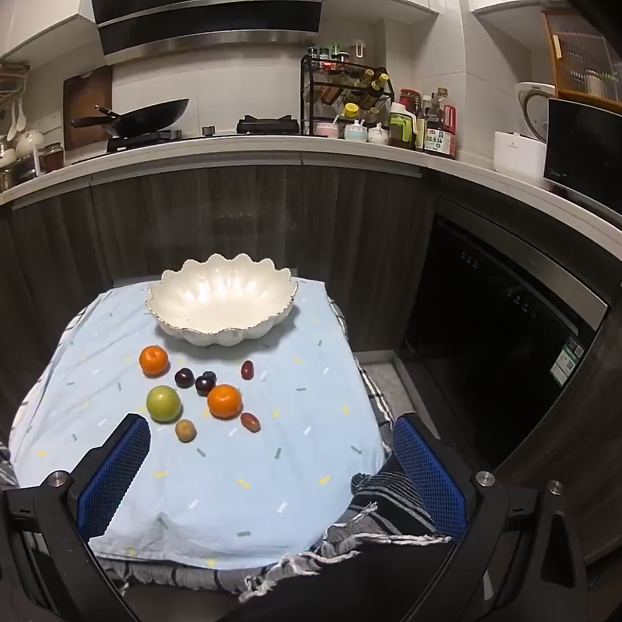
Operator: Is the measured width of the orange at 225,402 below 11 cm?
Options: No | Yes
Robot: Yes
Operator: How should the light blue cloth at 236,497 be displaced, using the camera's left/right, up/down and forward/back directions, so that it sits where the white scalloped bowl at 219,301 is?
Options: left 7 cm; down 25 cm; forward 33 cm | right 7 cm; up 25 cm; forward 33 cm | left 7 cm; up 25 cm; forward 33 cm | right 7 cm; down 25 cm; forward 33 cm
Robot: left 7 cm; up 25 cm; forward 33 cm
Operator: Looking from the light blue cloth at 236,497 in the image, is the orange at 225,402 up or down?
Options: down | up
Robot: up
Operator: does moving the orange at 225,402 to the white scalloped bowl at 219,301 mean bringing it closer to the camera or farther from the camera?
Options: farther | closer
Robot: farther
